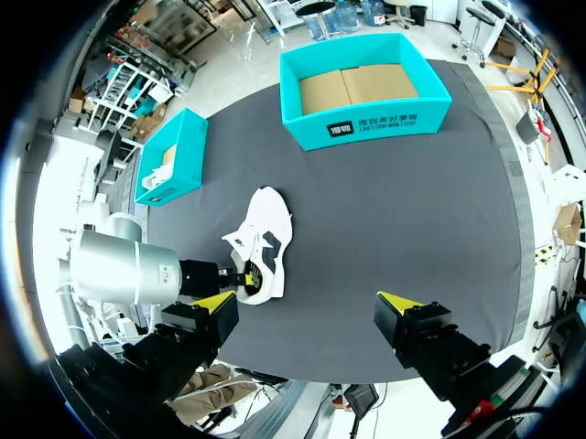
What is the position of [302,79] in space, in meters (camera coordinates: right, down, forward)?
(-0.016, -0.488, 0.508)

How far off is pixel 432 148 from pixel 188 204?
2.676 ft

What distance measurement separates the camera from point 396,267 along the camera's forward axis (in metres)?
0.40

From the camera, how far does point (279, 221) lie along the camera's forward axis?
0.46 m

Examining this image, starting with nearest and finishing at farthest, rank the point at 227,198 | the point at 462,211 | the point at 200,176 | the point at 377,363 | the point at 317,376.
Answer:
the point at 462,211 < the point at 377,363 < the point at 317,376 < the point at 227,198 < the point at 200,176

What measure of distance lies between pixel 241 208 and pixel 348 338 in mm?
463

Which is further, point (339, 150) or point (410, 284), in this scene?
point (339, 150)

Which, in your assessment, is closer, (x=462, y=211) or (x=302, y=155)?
(x=462, y=211)

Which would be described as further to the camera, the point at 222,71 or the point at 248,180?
the point at 222,71

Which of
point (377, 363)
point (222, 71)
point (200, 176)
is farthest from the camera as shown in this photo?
point (222, 71)

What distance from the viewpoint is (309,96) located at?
0.49 metres

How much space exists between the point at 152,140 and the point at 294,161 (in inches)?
29.14

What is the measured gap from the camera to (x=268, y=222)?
443 millimetres

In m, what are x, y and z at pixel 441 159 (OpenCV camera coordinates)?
(0.335, -0.164, 0.375)

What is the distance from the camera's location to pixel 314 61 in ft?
1.42

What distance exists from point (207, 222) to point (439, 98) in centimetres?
73.3

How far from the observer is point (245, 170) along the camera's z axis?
0.55m

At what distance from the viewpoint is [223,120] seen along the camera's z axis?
61.1cm

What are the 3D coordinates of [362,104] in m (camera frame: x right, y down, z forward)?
(0.106, -0.234, 0.310)

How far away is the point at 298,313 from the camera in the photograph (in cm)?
46.2

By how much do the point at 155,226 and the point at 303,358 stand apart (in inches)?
33.81

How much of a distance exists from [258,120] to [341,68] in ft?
1.07

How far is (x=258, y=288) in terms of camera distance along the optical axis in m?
0.43
